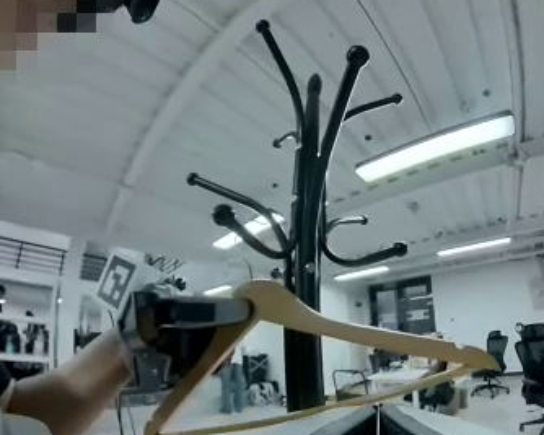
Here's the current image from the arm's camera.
how far away is the spot at (342, 186) from the camera in this shot
[m] Roughly is fine.
It's roughly 2.8 meters from the lens.
Where along the depth axis is the spot at (411, 121), counting from the camera, in m? Roughly is fine.
The depth is 1.8 meters.
How far into the scene is the spot at (359, 70), counting from the camera, in m? Roughly is fine.
The depth is 0.2 meters.
For this image, determine the depth of the spot at (440, 166). [m] Roughly is fine.
2.1 meters.
Determine the distance from the spot at (342, 186) to the spot at (440, 166). [m] Roughly is fine.
1.1 meters or so.
Which has the larger depth value, the spot at (189, 253) or the spot at (368, 201)?
Farther: the spot at (189, 253)
Give me the depth of the spot at (484, 285). [m] Roughly is fine.
The spot at (484, 285) sits about 3.4 meters away.
How long would a straight line from the spot at (368, 201) to the spot at (411, 121) be, in m? Roughly is fine.
Just about 1.1 meters.
